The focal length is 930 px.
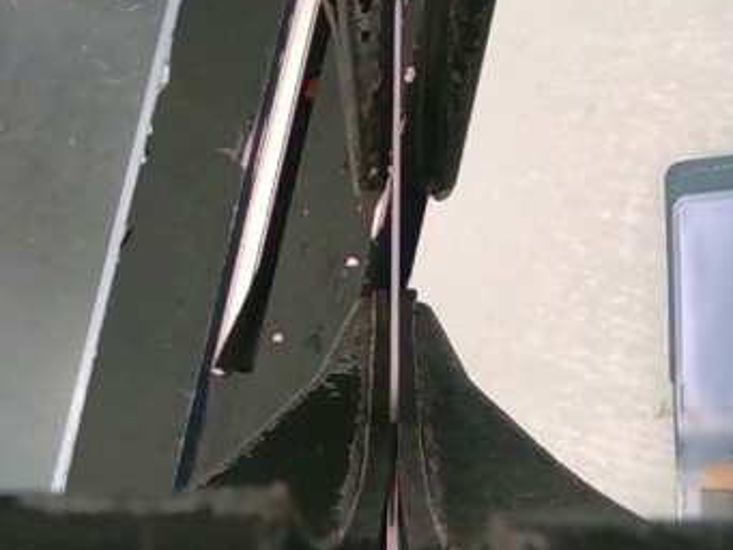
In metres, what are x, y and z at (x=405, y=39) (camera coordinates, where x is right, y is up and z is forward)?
(0.006, 0.036, 0.139)

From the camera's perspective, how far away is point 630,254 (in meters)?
0.252

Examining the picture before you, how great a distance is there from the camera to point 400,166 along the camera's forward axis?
0.457 ft

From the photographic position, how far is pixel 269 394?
1.042 ft

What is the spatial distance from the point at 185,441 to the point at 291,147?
0.110 m

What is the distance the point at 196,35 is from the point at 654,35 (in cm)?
18.3

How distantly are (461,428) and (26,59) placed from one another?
39.1 centimetres

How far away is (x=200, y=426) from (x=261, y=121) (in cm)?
11.0

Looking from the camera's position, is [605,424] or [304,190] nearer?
[605,424]

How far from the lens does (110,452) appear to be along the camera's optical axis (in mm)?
354

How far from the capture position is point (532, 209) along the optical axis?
27.1cm

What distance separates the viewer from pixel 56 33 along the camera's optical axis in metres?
0.417

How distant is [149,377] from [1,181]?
0.458 ft

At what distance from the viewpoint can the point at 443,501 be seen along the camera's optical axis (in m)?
0.075

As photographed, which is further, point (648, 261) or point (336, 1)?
point (648, 261)

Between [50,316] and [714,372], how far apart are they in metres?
0.270

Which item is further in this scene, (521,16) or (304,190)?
(304,190)

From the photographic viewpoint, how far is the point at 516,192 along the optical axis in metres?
0.275

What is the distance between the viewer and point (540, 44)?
0.908 feet

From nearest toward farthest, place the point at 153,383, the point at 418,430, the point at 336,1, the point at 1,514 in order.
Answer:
the point at 1,514 < the point at 418,430 < the point at 336,1 < the point at 153,383

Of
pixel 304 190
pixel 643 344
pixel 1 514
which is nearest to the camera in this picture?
pixel 1 514

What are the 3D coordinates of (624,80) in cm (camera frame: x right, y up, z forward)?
(7.4, 5.6, 25.9)

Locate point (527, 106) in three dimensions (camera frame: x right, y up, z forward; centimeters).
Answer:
(4.9, 5.1, 27.7)
